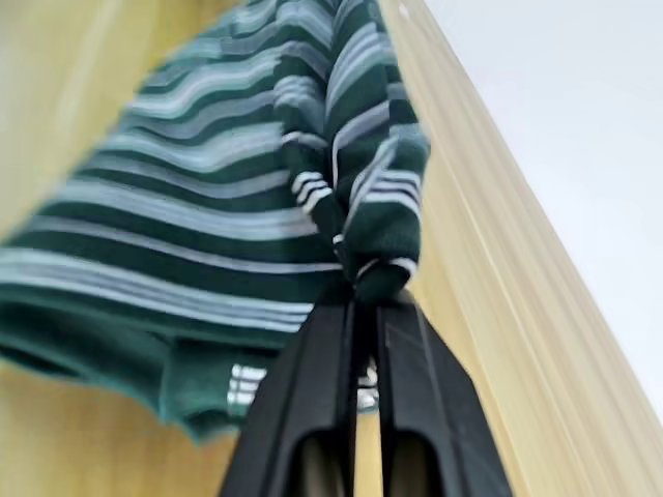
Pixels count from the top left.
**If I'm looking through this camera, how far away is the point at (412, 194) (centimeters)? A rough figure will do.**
8 cm.

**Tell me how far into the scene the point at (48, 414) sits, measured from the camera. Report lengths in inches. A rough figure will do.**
The depth is 4 in.

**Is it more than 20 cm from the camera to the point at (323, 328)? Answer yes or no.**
No.

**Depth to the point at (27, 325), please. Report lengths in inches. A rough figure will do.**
It's 4 in away.

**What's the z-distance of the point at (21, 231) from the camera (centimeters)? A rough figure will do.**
Close to 11 cm.

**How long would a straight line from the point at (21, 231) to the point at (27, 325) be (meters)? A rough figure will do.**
Approximately 0.03 m.

